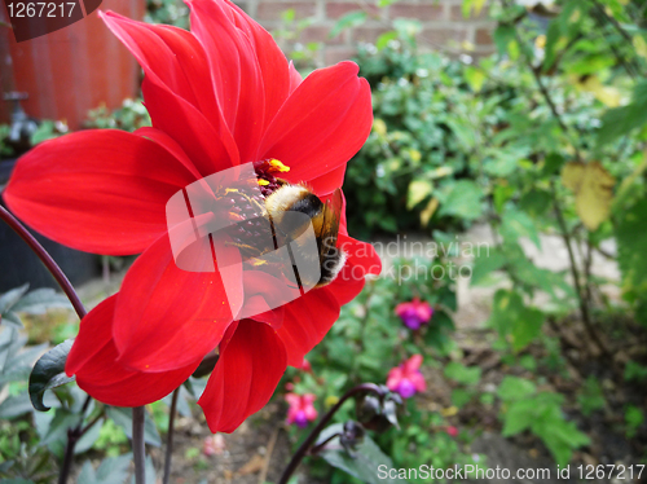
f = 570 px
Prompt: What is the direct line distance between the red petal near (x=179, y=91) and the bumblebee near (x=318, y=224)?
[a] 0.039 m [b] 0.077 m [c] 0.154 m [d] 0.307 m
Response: a

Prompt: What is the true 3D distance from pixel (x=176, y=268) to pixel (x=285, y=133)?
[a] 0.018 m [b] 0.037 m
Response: b

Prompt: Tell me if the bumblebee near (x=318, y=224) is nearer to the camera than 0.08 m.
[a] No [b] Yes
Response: a

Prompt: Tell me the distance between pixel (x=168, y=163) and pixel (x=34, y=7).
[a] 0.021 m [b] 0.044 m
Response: b

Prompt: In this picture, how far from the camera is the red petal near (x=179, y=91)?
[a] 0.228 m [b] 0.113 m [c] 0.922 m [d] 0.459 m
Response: b

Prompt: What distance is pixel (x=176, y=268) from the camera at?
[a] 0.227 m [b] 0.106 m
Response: b

